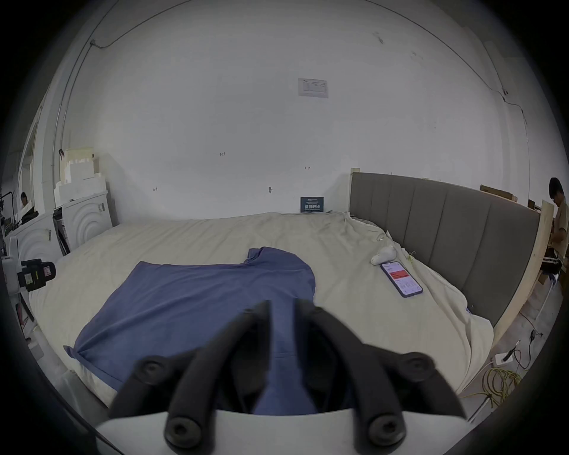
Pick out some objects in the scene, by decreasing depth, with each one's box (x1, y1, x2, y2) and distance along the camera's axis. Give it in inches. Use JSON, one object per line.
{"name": "dark blue sign", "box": [300, 197, 324, 213], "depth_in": 48.7}
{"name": "white plastic object", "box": [370, 245, 397, 265], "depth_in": 20.3}
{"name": "smartphone", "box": [381, 262, 423, 298], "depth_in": 15.1}

